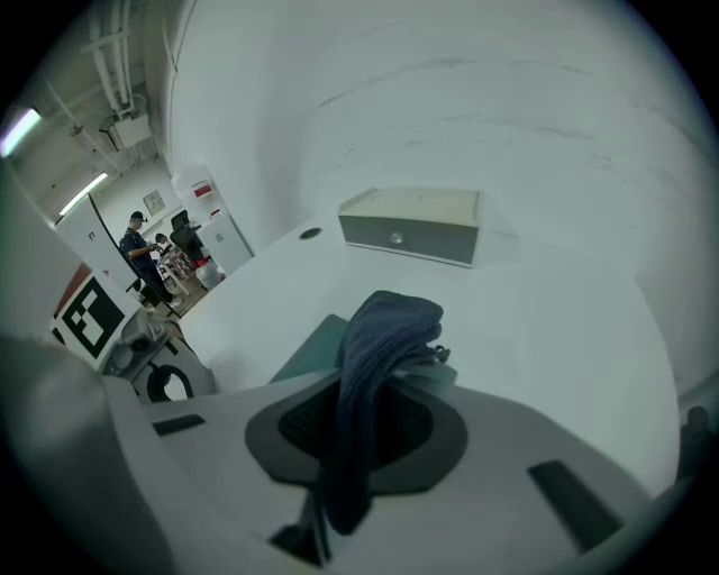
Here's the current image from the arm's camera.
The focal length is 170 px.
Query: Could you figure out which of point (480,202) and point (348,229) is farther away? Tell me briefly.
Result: Point (348,229) is further away.
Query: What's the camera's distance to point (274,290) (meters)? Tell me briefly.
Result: 0.283 meters, roughly.
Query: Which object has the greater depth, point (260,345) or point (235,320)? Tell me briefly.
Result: Point (235,320) is farther.
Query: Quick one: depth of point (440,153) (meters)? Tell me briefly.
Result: 0.233 meters from the camera.
